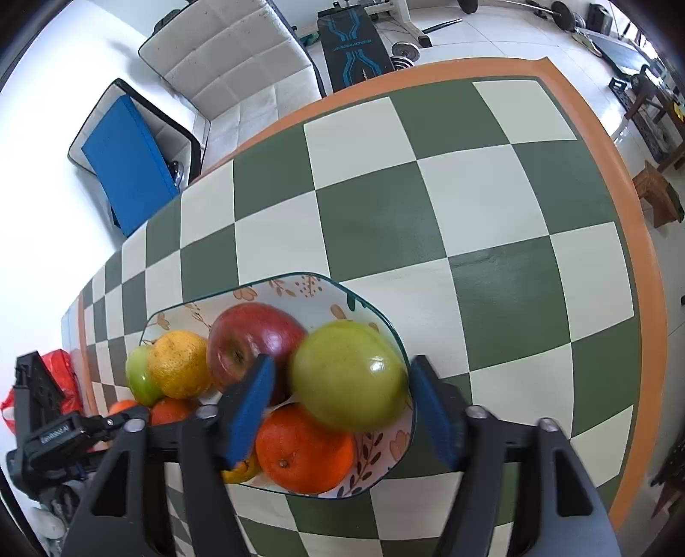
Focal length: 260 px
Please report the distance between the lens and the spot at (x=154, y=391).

0.171 metres

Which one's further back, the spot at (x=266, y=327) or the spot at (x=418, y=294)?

the spot at (x=418, y=294)

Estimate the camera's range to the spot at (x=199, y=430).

0.062 metres

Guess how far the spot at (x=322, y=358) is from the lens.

0.115 metres

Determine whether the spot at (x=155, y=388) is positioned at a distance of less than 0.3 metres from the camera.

yes

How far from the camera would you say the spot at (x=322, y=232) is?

0.185 metres

